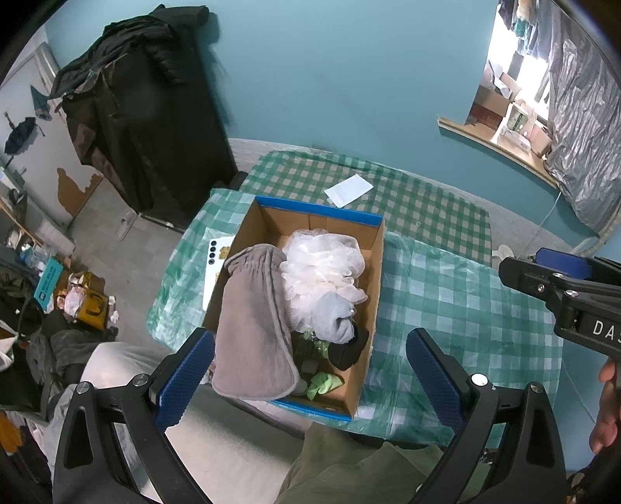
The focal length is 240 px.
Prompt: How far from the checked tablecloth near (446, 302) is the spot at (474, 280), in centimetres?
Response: 9.8

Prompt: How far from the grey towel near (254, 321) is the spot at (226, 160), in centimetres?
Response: 118.2

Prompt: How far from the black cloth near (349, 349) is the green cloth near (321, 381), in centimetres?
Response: 7.7

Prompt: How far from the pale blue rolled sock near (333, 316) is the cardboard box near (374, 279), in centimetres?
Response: 10.8

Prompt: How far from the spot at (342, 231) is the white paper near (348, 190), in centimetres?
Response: 60.9

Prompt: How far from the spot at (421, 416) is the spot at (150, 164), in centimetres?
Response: 111.7

